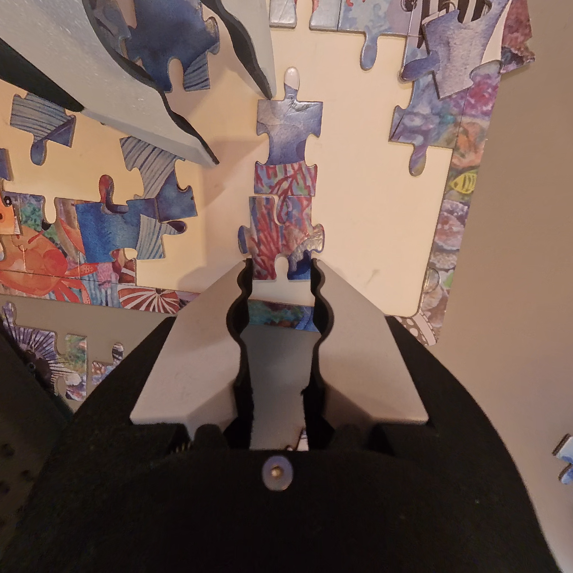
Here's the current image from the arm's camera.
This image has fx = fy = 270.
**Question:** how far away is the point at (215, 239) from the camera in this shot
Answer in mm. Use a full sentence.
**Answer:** In camera coordinates, the point at (215, 239) has a depth of 157 millimetres.

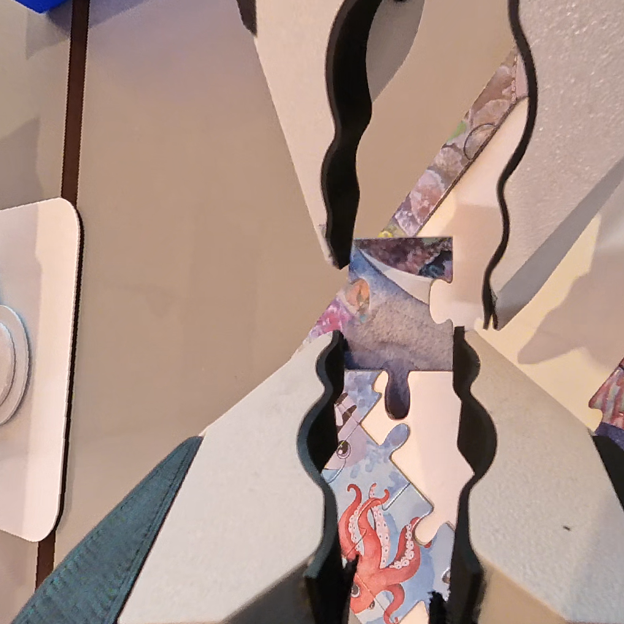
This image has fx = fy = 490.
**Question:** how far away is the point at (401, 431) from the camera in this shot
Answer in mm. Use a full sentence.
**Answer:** In camera coordinates, the point at (401, 431) has a depth of 195 millimetres.

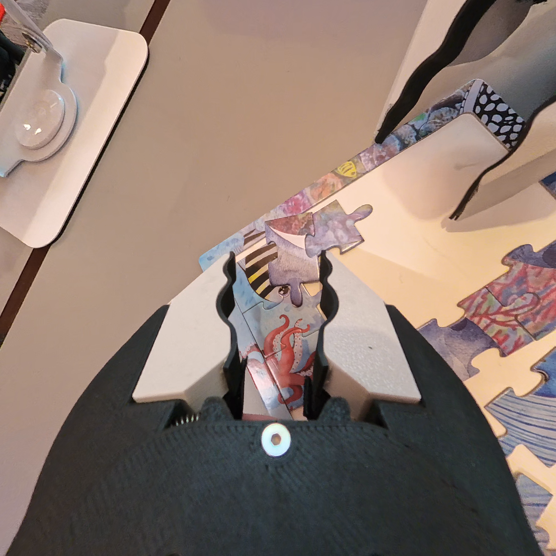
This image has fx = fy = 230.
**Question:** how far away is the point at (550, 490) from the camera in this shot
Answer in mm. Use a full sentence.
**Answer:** In camera coordinates, the point at (550, 490) has a depth of 111 millimetres.

